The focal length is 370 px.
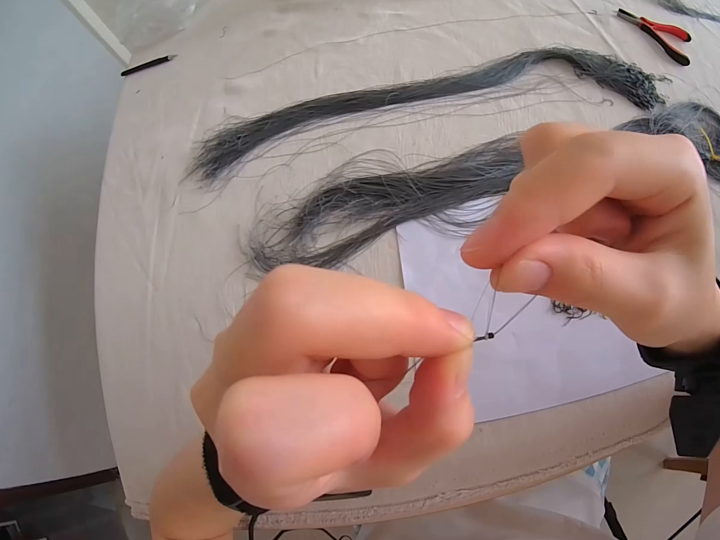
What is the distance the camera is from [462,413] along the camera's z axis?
3.70 inches

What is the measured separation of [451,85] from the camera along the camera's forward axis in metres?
0.328

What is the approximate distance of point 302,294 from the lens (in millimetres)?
70

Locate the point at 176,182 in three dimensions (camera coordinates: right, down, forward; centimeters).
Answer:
(-20.7, -9.6, 36.9)

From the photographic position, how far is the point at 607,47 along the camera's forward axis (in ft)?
1.028

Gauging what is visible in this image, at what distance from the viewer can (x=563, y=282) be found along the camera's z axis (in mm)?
85

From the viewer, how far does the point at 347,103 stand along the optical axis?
351 millimetres

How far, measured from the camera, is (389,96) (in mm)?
343

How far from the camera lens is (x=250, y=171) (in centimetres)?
35.3

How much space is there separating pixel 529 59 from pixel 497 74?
0.050m

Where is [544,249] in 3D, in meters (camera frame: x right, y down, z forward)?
(0.045, -0.005, 0.084)

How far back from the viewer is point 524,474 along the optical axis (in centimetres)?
23.8

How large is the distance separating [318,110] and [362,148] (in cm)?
6.8

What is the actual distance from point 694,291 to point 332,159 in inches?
12.19

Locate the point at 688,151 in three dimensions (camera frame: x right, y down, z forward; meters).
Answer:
(0.098, -0.037, 0.075)
